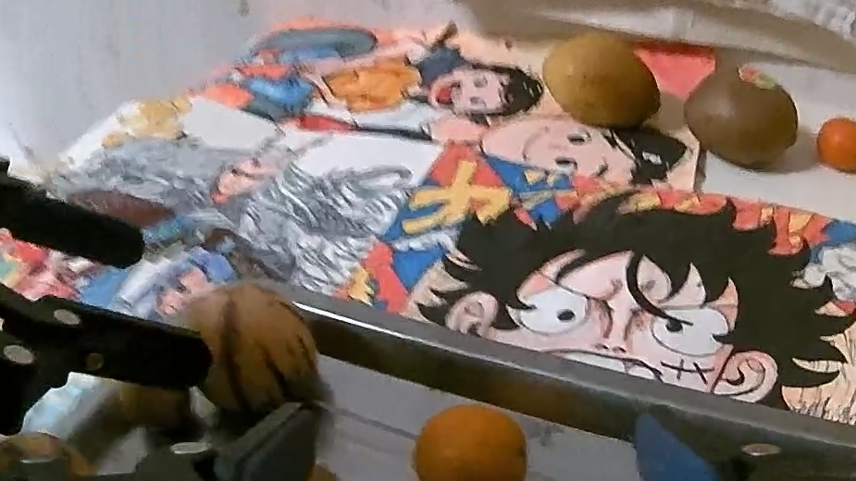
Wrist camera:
A grasp on the large brown oval fruit @ column 598, row 79 requires a jaw opening of about 0.05m.
The picture puts the small orange @ column 469, row 459 at a depth of 0.20m.
The large brown oval fruit @ column 598, row 79 appears at a camera distance of 0.39m.
